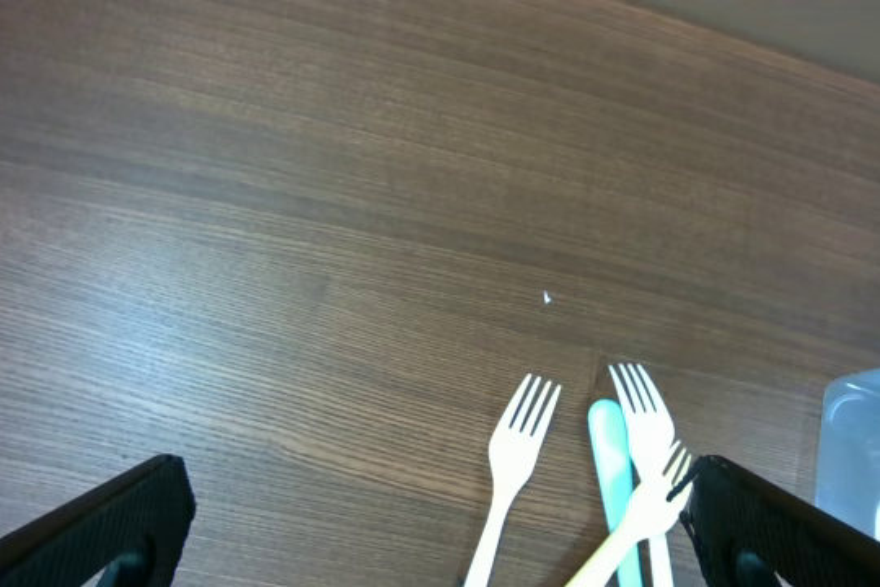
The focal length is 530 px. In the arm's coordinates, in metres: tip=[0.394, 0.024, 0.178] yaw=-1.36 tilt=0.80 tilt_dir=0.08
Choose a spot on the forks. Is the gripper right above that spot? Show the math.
Forks: pixel (517, 449)
Where the gripper would land: (390, 479)
Gap right in the picture ≈ 0.067 m
Gap up in the picture ≈ 0.016 m
Picture right, in the arm's axes = (cos(yaw), sin(yaw)) = (cos(-1.36), sin(-1.36)) = (0.209, -0.978)
Picture up, in the arm's axes = (-sin(yaw), cos(yaw)) = (0.978, 0.209)
Move = gap right * picture right + gap up * picture up = 0.067 * (0.209, -0.978) + 0.016 * (0.978, 0.209) = (0.030, -0.062) m
New position = tip + move = (0.394, 0.024) + (0.030, -0.062) = (0.424, -0.038) m
Distance to move = sqrt(0.030^2 + (-0.062)^2) = 0.069 m
Lined up (within 0.02 m)? 0.069 >= 0.02, so no
